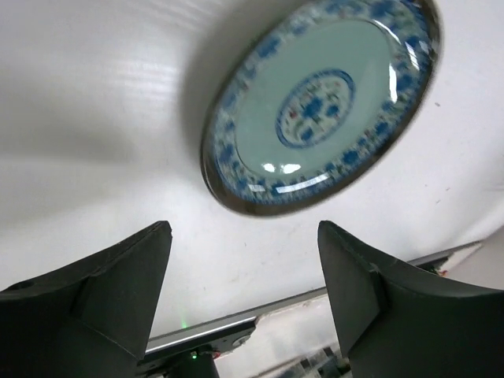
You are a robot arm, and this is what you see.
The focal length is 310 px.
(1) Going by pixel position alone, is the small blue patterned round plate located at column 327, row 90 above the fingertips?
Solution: Yes
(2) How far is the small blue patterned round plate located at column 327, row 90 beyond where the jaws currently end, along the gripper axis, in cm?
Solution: 7.3 centimeters
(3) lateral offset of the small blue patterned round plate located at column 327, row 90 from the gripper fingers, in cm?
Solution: Right by 4.8 centimeters
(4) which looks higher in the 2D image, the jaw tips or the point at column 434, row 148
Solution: The point at column 434, row 148
